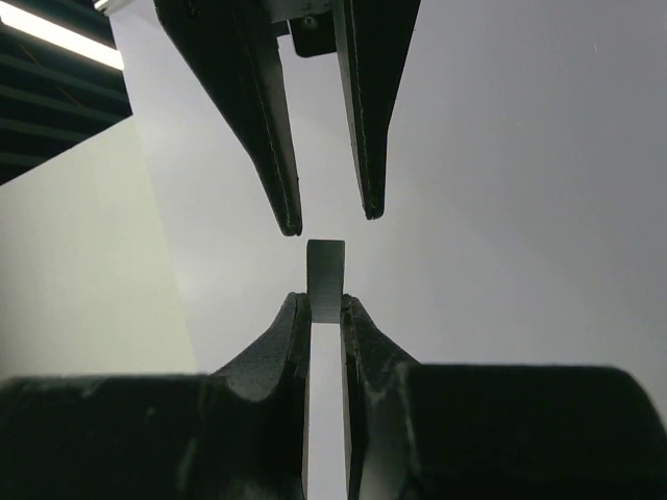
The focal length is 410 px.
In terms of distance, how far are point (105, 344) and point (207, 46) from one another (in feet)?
3.81

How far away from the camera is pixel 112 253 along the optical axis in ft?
3.41

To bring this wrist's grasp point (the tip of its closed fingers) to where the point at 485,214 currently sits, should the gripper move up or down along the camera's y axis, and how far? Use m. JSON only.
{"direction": "up", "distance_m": 0.074}

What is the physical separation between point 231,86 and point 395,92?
0.05 metres

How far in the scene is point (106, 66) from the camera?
6.768 feet

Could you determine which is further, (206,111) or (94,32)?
(94,32)

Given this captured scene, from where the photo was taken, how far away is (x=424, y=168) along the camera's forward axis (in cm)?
63.0

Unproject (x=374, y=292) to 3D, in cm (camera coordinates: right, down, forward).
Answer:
(6.6, 6.6, 67.6)

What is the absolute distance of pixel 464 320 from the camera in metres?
0.62

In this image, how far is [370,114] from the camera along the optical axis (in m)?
0.12

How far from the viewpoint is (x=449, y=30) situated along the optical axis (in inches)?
23.63

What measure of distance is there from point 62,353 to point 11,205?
1.494 feet

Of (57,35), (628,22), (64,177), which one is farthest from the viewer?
(57,35)

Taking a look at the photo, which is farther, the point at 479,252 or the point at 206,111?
the point at 206,111

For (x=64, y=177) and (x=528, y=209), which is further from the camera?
(x=64, y=177)

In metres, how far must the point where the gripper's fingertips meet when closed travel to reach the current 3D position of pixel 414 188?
0.52

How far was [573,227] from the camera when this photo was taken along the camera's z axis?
1.836 ft

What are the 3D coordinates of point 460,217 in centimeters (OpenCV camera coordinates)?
(18.9, -5.3, 61.6)

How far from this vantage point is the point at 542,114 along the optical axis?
56.3 cm

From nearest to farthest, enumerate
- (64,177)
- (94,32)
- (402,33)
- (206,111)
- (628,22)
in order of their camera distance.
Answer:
(402,33)
(628,22)
(206,111)
(64,177)
(94,32)

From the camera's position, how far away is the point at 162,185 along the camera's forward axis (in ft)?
2.61

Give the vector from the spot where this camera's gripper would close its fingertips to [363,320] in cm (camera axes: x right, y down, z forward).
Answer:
(1.1, 0.1, -3.6)

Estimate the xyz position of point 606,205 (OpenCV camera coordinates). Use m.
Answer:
(0.364, -0.062, 0.543)

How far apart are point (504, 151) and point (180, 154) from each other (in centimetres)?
56.9

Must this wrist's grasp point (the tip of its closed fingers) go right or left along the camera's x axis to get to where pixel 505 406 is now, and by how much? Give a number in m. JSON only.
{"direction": "right", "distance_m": 0.017}

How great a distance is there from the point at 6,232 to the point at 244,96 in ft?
4.68

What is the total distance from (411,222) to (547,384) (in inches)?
24.46
